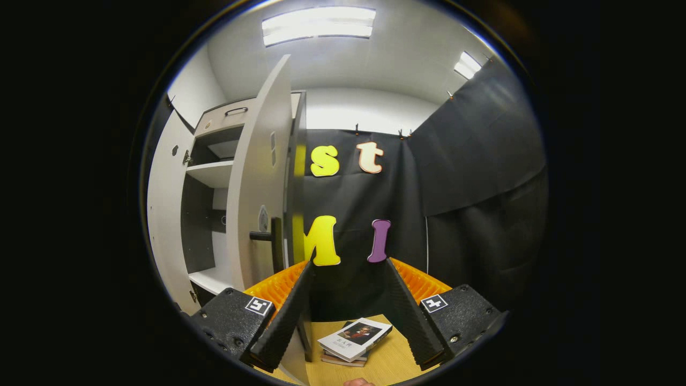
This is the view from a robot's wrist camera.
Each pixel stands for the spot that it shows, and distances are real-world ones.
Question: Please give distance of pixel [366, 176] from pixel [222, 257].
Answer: 34.8 in

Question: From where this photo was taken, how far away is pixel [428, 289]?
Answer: 3.3 in

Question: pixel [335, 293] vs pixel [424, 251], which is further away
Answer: Pixel [424, 251]

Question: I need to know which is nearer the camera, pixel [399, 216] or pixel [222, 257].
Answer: Pixel [222, 257]

